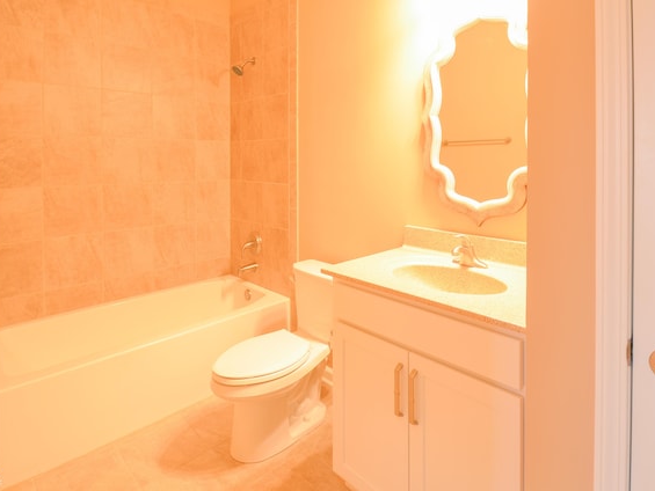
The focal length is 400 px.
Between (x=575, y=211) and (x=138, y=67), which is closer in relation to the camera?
(x=575, y=211)

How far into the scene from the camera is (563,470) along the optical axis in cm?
89

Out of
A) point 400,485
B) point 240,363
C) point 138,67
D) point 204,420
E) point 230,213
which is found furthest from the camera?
point 230,213

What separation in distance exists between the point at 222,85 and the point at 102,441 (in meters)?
2.33

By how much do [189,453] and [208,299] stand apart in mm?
1249

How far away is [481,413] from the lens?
108cm

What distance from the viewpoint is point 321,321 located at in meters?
2.10

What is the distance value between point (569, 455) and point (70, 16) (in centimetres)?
299

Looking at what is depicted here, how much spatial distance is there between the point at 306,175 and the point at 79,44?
1483 millimetres

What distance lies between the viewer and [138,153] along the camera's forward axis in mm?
2603

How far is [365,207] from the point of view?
6.95 feet

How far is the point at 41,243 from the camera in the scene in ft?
7.49

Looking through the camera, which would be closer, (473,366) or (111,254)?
(473,366)

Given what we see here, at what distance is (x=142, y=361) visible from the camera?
6.70 feet

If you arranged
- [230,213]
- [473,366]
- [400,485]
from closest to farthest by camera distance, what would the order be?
[473,366] < [400,485] < [230,213]

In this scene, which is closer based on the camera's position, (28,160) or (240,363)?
(240,363)

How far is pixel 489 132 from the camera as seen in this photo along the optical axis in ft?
5.28

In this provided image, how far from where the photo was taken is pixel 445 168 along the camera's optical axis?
174 centimetres

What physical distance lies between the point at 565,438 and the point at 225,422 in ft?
5.50

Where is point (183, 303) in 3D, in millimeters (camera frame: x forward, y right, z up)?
(2839, -1006, -410)

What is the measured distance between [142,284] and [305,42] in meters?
1.85

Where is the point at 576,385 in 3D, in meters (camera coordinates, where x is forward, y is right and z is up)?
(0.85, 0.54, -0.30)

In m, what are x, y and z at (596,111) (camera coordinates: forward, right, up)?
(0.78, 0.54, 0.27)
